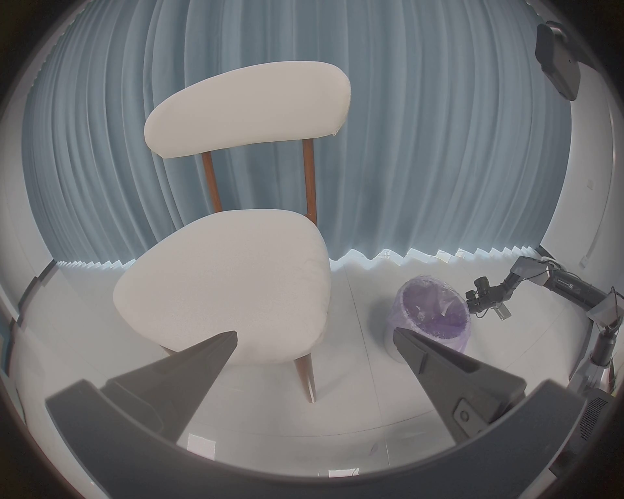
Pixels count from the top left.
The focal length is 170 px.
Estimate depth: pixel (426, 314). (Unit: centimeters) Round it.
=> Approximately 46 centimeters
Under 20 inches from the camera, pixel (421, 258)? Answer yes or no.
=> No
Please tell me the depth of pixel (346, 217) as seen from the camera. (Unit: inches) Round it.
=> Approximately 30 inches
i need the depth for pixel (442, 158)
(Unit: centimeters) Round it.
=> Approximately 64 centimeters
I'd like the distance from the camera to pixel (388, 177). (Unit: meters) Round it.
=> Approximately 0.63 meters
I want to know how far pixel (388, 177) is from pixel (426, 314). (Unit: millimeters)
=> Approximately 542 millimeters
